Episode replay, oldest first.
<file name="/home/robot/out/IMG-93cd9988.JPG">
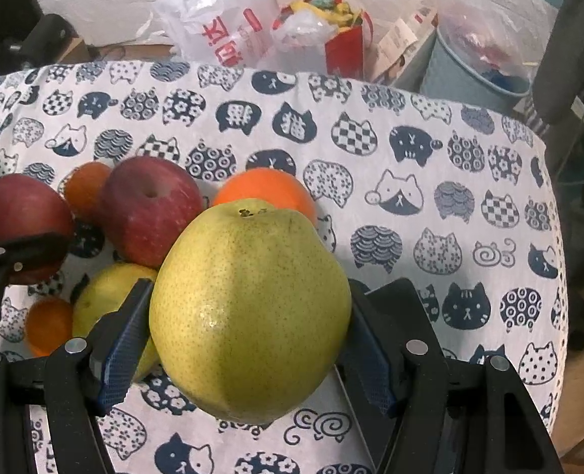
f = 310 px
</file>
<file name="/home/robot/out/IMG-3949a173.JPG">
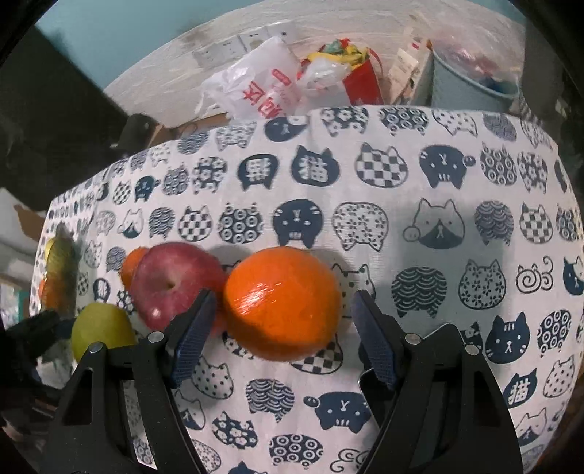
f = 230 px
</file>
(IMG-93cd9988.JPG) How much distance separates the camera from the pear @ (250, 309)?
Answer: 7.8 cm
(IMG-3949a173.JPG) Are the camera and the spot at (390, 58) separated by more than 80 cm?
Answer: no
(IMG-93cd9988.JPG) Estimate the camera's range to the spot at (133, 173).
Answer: 16.8 cm
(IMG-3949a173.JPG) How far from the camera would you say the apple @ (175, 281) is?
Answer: 12.0 cm
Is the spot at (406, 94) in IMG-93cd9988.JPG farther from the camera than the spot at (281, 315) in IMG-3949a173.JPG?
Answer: yes
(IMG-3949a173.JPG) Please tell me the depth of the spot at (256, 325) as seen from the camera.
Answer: 10.3 cm
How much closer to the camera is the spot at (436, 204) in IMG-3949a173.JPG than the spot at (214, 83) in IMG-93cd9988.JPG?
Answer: 11.3 cm
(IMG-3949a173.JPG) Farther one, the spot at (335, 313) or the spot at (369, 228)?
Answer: the spot at (369, 228)
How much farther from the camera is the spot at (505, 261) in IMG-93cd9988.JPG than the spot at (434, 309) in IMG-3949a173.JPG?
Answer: 9.1 cm
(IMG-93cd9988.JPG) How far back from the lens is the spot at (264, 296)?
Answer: 7.9 cm
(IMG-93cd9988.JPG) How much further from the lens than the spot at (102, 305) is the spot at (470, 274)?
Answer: 7.2 cm
